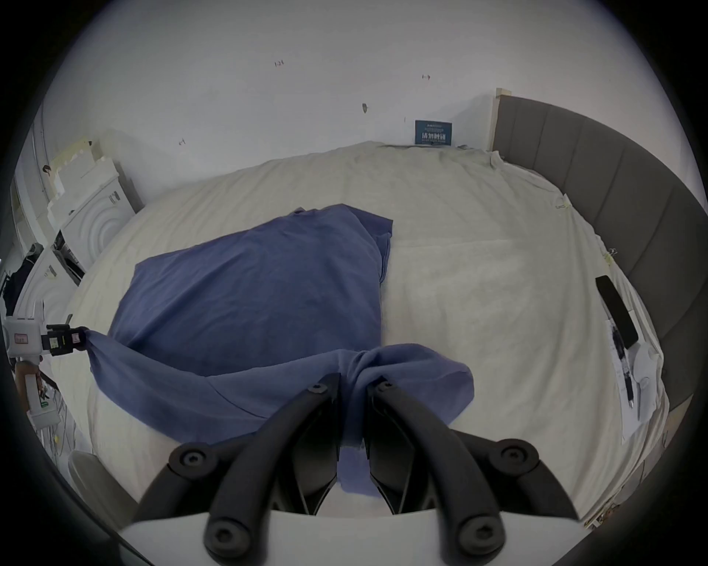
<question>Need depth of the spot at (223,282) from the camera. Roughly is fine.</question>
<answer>30 centimetres</answer>
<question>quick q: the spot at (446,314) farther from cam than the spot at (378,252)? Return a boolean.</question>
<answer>False</answer>
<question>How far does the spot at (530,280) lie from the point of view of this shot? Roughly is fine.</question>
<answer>24 centimetres</answer>
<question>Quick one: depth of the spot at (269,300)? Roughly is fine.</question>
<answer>26 centimetres</answer>
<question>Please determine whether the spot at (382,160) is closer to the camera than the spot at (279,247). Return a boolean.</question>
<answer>False</answer>
